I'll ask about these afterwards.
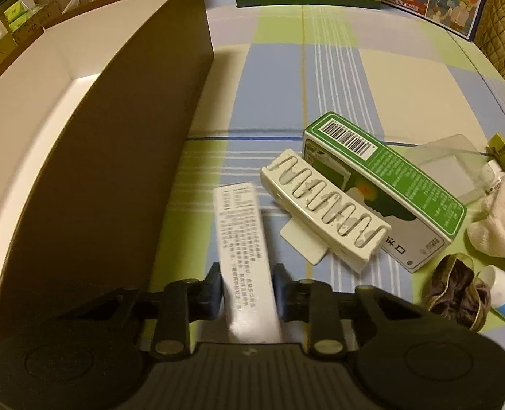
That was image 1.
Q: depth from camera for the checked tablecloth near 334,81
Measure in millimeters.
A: about 250 mm
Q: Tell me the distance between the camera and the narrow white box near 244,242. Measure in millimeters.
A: about 135 mm
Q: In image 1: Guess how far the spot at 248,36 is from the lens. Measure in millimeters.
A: about 310 mm
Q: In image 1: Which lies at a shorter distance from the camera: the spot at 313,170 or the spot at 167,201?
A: the spot at 313,170
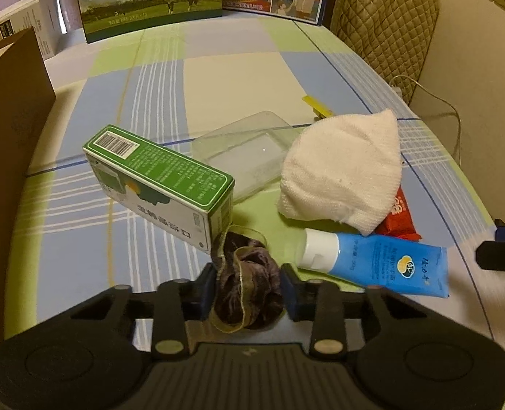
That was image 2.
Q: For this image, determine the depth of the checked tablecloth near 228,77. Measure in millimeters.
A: about 318 mm
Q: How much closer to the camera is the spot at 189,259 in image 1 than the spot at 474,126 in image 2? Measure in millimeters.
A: 393 mm
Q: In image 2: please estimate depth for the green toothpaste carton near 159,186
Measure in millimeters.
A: about 148 mm
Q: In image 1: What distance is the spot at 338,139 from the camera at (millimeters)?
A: about 137 mm
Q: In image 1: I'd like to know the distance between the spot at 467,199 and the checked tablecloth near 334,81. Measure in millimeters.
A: about 172 mm
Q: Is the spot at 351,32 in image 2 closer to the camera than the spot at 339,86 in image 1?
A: nope
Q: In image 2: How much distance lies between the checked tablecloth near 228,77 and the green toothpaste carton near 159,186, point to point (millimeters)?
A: about 228 mm
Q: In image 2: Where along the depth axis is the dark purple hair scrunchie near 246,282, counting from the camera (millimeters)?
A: about 125 mm
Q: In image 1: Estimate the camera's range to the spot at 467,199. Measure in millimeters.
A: about 169 mm
